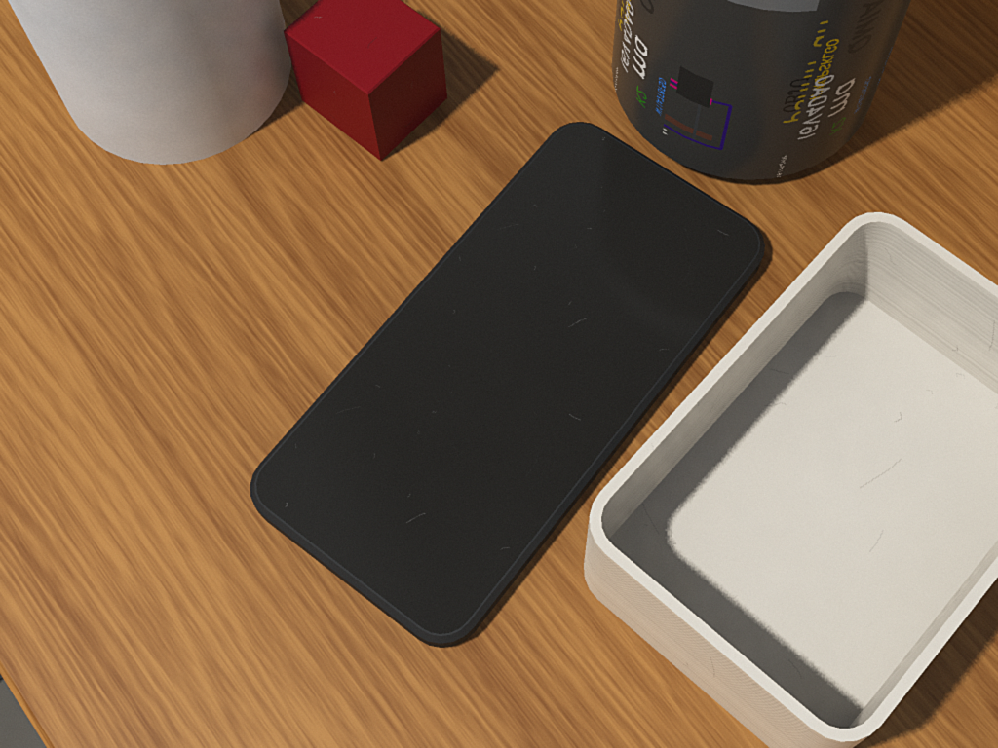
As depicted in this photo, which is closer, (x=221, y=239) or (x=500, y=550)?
(x=500, y=550)

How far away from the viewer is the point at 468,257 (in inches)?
15.11

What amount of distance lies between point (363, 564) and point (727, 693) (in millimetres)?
95

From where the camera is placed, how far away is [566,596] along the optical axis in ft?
1.159

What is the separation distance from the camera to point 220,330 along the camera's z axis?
15.20 inches

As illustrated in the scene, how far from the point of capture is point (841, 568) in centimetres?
35.1

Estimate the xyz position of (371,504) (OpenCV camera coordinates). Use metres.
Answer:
(-0.033, 0.034, 0.356)

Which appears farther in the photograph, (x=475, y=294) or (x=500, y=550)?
(x=475, y=294)

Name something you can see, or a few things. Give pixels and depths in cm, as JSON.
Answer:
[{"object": "block", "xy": [368, 68], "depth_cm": 37.9}]

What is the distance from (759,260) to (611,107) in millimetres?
68

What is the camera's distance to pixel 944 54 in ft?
1.368

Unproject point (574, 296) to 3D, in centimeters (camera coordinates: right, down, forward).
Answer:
(2.1, -2.1, 37.8)

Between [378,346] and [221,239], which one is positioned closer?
[378,346]

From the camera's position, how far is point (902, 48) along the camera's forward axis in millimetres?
418

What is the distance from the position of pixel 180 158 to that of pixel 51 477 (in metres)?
0.102

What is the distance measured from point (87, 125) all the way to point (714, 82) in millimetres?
181

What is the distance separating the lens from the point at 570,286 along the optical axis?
0.379 meters

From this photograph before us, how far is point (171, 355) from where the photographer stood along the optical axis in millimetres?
383
